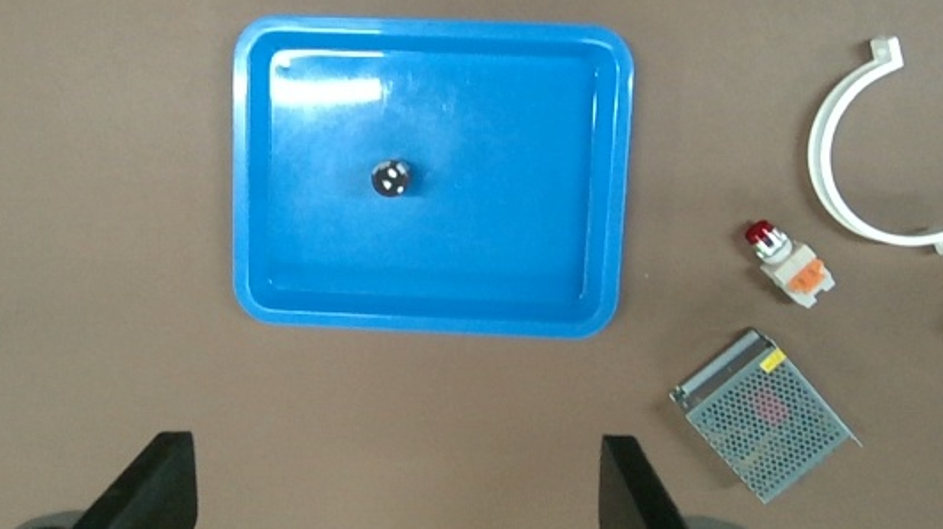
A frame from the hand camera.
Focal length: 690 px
[request] What's the camera depth reading for the blue tray, in cm?
[reply] 61.7 cm.
[request] Grasp planning: width of the blue tray, in cm?
[reply] 33.5 cm.
